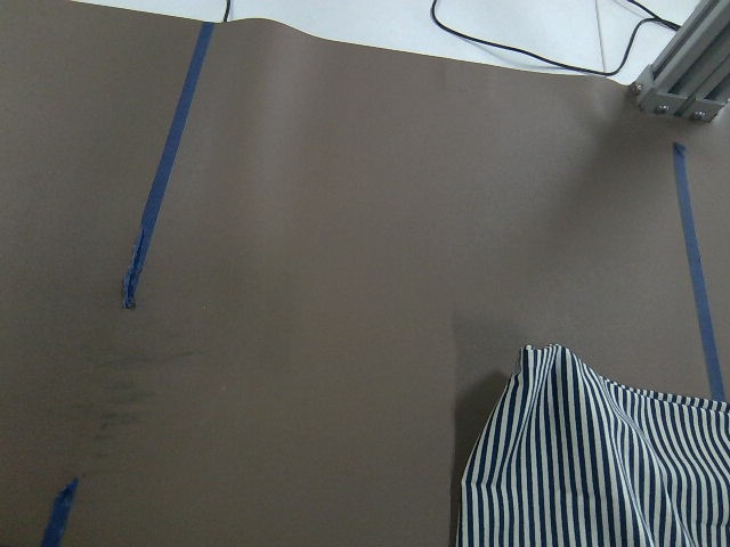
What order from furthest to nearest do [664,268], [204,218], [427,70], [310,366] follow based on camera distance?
[427,70]
[664,268]
[204,218]
[310,366]

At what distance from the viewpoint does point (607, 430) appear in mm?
317

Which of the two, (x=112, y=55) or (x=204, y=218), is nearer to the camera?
(x=204, y=218)

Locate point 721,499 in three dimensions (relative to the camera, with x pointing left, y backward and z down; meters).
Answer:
(-0.215, -0.318, 0.135)

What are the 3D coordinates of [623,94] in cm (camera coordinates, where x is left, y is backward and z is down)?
(-21.1, -43.4, -15.0)

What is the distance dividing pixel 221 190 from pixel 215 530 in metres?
0.210

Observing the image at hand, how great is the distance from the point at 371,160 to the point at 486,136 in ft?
0.303

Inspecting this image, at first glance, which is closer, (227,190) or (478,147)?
(227,190)

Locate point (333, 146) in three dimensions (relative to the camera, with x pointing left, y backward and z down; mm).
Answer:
(23, -384, -94)

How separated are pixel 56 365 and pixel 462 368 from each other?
0.798 ft

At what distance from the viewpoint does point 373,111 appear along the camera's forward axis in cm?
39.9

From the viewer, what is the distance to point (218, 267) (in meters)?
0.342

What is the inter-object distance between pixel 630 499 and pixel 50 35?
1.645 feet

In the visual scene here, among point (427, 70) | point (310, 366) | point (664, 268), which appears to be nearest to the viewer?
point (310, 366)

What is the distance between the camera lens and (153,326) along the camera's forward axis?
0.323 m

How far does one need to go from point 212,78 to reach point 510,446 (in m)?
0.328

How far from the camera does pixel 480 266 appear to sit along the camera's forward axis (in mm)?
363

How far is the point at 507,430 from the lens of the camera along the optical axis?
319 mm

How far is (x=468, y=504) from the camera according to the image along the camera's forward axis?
305mm

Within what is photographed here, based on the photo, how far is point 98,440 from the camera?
29.7 centimetres

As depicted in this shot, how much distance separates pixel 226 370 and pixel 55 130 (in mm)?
209

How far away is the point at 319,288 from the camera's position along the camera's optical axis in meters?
0.344

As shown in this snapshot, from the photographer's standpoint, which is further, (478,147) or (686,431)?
(478,147)
